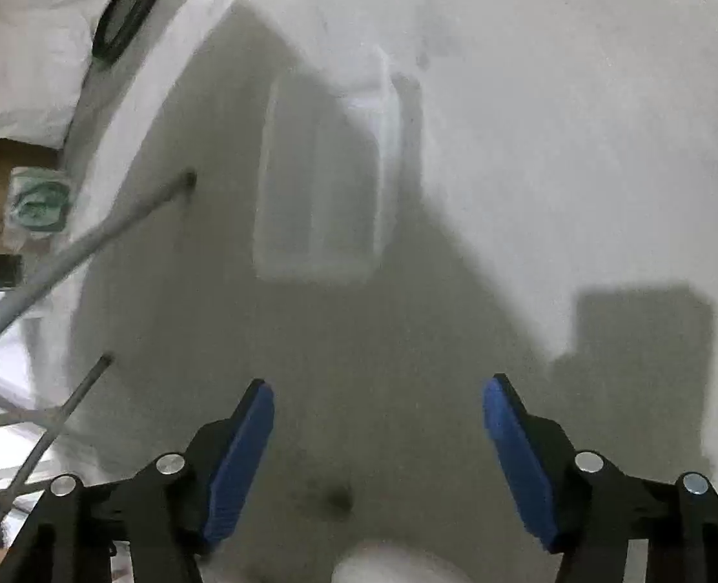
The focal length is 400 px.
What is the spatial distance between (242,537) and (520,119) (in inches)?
19.16

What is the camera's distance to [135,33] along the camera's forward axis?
58.4 cm

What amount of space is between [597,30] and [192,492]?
0.293 m

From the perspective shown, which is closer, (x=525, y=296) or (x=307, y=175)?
(x=525, y=296)

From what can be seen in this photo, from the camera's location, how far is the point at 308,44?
0.311 metres

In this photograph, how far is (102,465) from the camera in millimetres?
680

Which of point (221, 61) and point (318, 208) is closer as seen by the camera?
point (318, 208)

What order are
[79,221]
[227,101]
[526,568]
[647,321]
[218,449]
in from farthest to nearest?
[79,221] > [227,101] > [526,568] > [647,321] > [218,449]

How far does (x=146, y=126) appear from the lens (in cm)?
49.9

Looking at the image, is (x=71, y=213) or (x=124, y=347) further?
(x=71, y=213)

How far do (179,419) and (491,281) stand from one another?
0.400 metres

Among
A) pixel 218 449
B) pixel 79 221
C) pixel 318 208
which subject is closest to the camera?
pixel 218 449

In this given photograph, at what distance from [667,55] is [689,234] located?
111 mm

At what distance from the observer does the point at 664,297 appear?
0.166 meters

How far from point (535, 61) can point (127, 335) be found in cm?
59.5

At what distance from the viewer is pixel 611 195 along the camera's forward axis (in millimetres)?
183

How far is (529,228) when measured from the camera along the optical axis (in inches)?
8.36

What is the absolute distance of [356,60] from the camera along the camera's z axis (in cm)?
28.1

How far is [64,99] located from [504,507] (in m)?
1.229

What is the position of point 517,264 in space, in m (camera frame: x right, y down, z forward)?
(0.092, -0.016, 0.217)

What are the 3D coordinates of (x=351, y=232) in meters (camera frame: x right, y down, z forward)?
(-0.005, -0.042, 0.285)

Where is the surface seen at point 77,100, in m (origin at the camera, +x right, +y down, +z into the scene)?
(-0.776, -0.514, 0.785)

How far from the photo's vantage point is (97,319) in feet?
1.979
